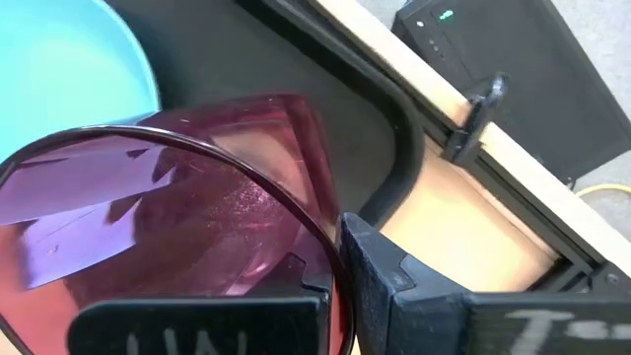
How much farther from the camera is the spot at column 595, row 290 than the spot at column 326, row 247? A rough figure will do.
8 inches
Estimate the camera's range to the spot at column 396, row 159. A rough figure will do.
12 inches
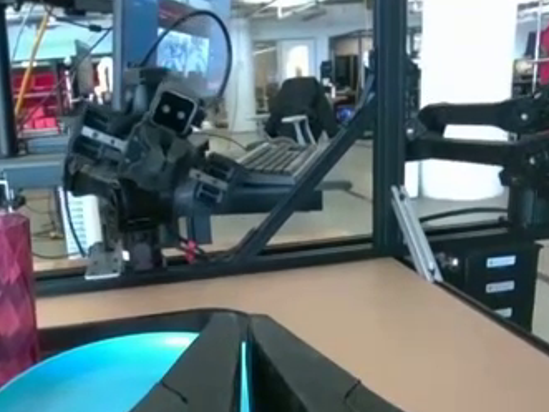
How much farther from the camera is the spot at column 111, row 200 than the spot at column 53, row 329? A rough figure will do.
7 inches
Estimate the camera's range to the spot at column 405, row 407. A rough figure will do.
18 inches
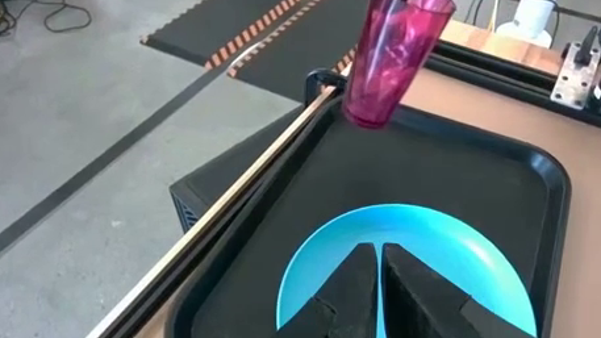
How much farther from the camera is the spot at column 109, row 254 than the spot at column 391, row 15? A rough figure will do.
44 inches
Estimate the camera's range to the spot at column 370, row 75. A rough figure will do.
18 inches
